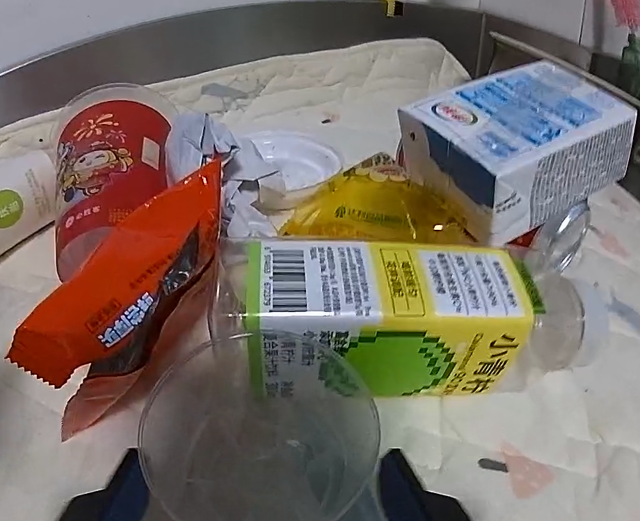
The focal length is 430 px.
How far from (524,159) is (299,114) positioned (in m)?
0.278

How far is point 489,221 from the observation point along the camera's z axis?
0.517ft

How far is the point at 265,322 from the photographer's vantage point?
0.127 meters

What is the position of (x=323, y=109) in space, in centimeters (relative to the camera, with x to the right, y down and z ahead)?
(0.7, -14.8, 40.2)

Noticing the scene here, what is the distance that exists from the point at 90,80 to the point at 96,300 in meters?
0.268

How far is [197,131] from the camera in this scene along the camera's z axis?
0.193 m

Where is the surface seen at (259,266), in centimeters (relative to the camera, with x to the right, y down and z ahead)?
(-2.0, 0.2, 13.9)

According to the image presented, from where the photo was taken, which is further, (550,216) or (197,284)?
(550,216)

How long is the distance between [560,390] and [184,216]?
0.175 metres

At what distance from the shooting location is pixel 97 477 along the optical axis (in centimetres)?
13.1

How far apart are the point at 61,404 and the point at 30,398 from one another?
1.9cm

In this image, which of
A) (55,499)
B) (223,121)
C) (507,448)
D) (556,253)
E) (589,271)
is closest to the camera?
(55,499)

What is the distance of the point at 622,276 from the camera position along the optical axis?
240 mm

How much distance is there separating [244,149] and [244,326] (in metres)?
0.116

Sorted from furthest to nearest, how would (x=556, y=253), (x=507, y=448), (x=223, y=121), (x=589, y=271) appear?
(x=223, y=121) → (x=589, y=271) → (x=556, y=253) → (x=507, y=448)

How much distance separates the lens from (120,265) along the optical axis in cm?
11.8

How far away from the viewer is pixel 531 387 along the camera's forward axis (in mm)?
171

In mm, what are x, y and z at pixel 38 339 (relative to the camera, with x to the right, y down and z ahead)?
(-74, 18, 94)

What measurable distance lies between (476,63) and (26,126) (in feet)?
1.810

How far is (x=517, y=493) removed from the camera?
133 mm

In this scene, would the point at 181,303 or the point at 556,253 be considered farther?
the point at 556,253

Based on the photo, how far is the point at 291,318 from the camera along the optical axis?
0.417 ft

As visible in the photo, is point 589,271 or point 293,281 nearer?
point 293,281
